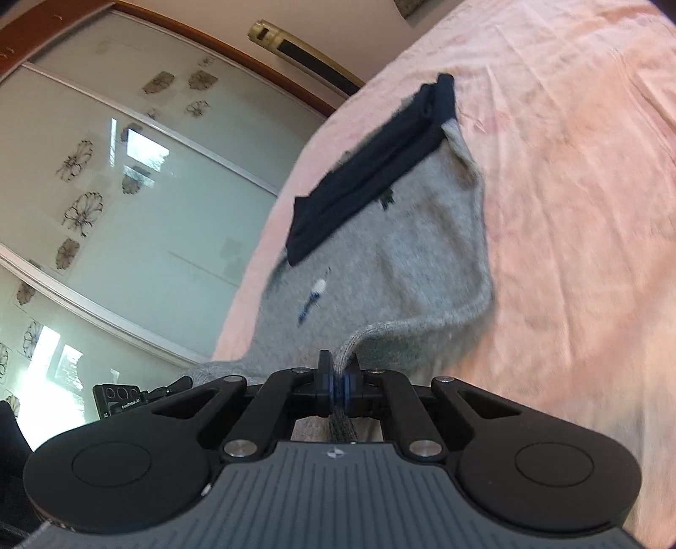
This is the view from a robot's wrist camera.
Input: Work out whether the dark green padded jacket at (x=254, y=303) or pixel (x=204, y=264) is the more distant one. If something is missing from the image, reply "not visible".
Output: not visible
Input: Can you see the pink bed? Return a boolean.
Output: true
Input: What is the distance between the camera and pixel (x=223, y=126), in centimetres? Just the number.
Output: 127.1
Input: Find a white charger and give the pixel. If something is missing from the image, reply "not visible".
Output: not visible
